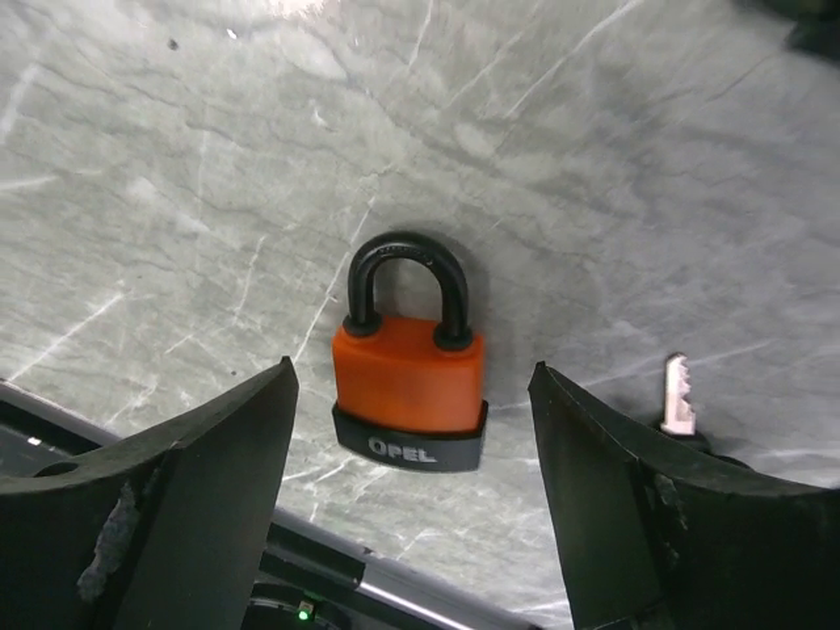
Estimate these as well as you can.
The padlock is roughly 41 mm across.
